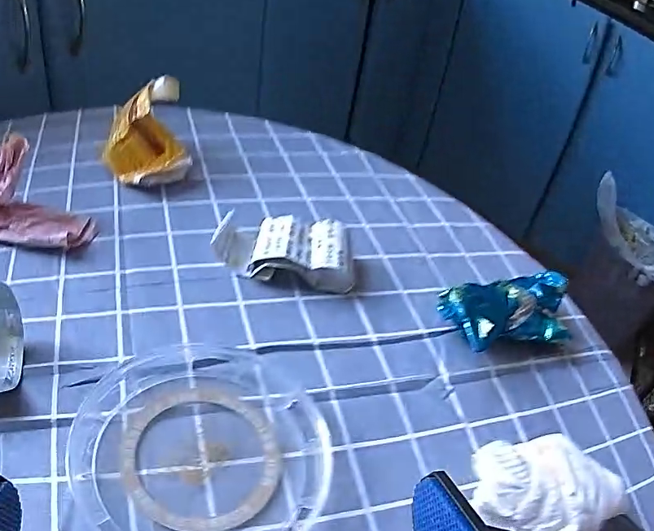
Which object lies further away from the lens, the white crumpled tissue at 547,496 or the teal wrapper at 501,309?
The teal wrapper
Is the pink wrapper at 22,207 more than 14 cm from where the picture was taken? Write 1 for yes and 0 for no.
1
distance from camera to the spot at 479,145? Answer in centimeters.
About 136.2 cm
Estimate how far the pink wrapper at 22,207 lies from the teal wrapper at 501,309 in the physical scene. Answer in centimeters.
About 24.7 cm
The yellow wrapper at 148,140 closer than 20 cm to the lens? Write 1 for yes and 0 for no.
0
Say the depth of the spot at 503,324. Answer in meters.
About 0.219 m
